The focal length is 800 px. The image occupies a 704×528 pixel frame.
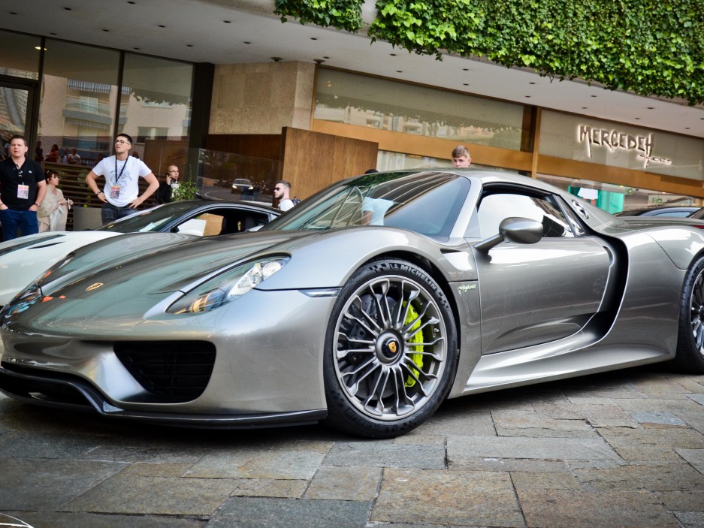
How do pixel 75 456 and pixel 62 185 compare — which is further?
pixel 62 185

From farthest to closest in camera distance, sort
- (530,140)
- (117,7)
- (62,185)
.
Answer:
(530,140) → (62,185) → (117,7)

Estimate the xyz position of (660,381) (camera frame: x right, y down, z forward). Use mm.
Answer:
(1800, 689, 4632)

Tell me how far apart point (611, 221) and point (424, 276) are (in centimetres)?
177

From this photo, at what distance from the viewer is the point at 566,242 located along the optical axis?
13.4 feet

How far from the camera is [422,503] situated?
7.82 feet

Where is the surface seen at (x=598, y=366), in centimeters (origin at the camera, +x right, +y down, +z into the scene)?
(128, 53, 411)

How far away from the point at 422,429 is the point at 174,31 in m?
11.1

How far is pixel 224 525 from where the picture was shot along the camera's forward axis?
2162 mm

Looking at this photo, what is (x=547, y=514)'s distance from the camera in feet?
7.54

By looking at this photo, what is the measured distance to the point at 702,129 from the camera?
1867 centimetres

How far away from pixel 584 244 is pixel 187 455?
2.36 meters

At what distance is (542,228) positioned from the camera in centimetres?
365

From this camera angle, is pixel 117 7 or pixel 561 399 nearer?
pixel 561 399

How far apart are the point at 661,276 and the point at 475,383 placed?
161 centimetres

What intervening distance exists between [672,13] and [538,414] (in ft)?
42.0

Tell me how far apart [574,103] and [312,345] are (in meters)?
15.2

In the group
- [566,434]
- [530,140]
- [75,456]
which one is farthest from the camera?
[530,140]

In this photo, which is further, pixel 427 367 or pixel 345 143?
pixel 345 143

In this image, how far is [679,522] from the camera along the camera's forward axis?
2.23m

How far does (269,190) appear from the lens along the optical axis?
1170cm

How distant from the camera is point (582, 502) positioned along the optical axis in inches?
95.0

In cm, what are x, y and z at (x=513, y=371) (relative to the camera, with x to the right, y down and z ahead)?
(74, 49, 368)
